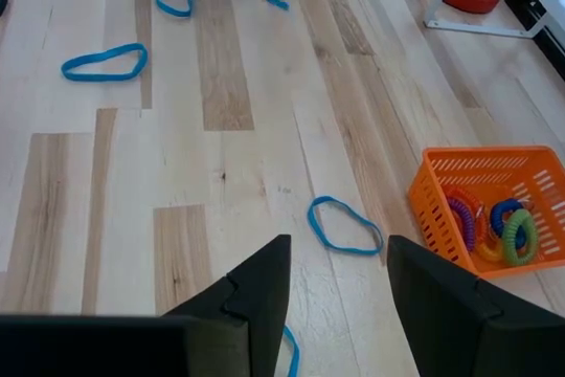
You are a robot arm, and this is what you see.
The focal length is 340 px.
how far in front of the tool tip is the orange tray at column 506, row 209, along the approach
Roughly 20.2 centimetres.
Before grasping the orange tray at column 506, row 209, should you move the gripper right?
Yes.
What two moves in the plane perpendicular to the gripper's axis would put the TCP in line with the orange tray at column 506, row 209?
Right 17.9 centimetres, then down 7.5 centimetres.
